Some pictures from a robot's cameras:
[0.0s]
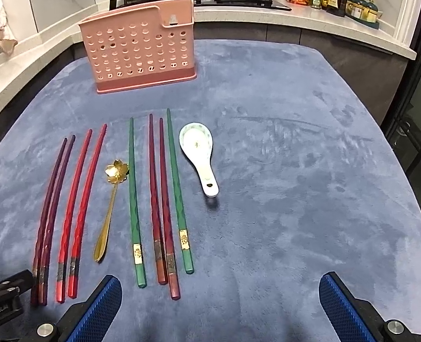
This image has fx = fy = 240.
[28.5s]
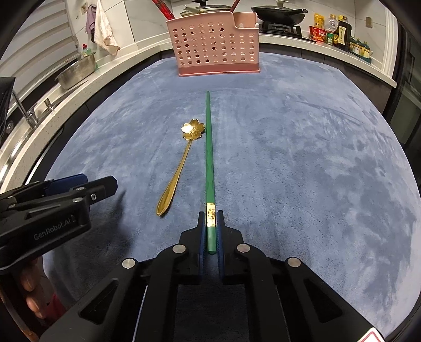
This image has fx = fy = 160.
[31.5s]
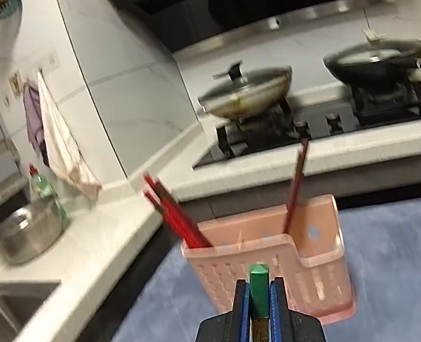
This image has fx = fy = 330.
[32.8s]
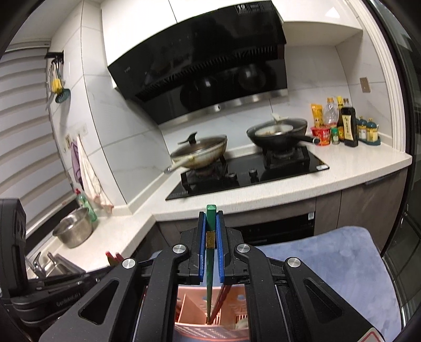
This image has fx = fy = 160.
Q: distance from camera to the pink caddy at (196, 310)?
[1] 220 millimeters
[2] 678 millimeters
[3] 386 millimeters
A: [1] 220 millimeters
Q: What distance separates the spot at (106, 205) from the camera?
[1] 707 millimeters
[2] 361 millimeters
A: [1] 707 millimeters
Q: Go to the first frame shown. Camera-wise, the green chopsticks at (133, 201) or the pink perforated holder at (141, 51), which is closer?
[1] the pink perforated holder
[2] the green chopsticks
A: [2] the green chopsticks
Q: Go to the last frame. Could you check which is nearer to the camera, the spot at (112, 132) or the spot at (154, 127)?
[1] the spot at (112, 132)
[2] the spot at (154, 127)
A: [1] the spot at (112, 132)
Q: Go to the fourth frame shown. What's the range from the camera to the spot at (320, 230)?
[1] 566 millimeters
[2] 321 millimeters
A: [1] 566 millimeters
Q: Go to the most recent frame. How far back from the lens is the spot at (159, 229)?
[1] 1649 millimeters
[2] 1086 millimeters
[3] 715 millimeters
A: [3] 715 millimeters
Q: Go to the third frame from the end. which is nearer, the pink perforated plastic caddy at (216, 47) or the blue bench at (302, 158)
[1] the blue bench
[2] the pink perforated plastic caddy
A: [1] the blue bench
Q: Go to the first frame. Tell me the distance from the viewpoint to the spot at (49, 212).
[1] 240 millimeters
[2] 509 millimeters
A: [1] 240 millimeters
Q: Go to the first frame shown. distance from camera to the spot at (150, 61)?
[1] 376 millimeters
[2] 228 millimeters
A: [1] 376 millimeters
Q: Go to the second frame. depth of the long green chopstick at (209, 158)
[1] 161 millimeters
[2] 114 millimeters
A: [1] 161 millimeters
